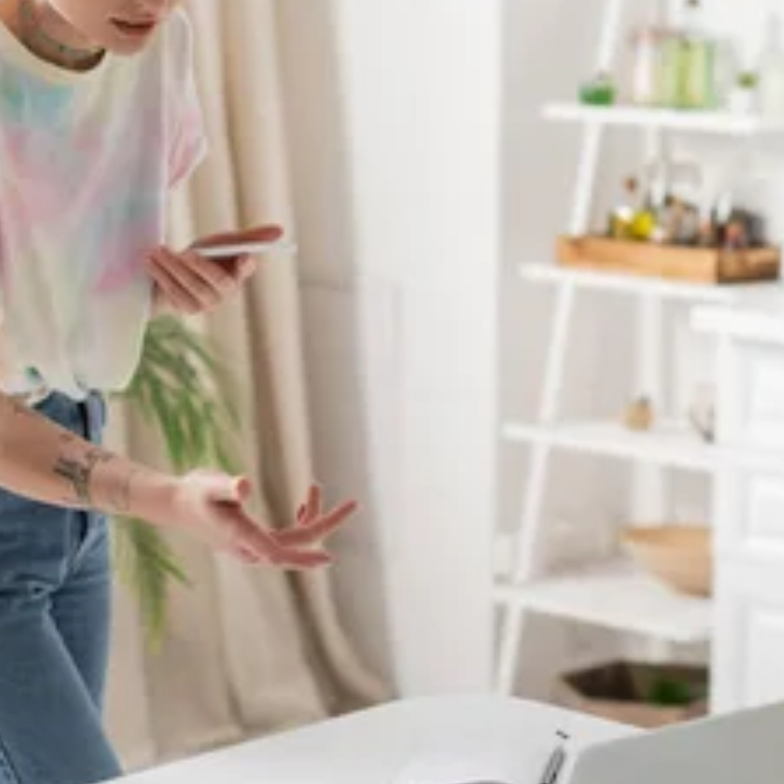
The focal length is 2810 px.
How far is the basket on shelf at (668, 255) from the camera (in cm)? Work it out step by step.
Opposite edges: (556, 253), (780, 268)
True span ≈ 35.0 cm
Span in pixels = √((780 - 556)² + (268 - 253)²) = 225 px
Depth = focal length · true span / span in pixels = 2810 · 35.0 / 225 = 437.1 cm
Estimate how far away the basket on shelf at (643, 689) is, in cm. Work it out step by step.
Opposite edges: (559, 689), (708, 697)
True span ≈ 24.5 cm
Span in pixels = √((708 - 559)² + (697 - 689)²) = 149 px
Depth = focal length · true span / span in pixels = 2810 · 24.5 / 149 = 462.0 cm
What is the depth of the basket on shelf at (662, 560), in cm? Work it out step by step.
Opposite edges: (623, 544), (712, 544)
True span ≈ 14.1 cm
Span in pixels = 712 - 623 = 89 px
Depth = focal length · true span / span in pixels = 2810 · 14.1 / 89 = 445.2 cm
